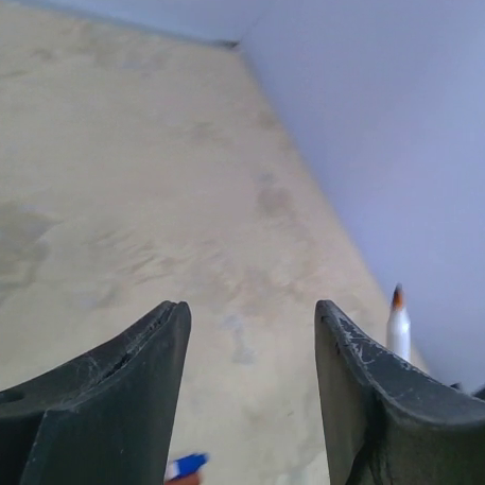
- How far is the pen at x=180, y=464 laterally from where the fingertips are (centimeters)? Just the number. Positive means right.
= -6.5
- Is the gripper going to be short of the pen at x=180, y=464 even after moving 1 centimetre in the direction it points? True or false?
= true
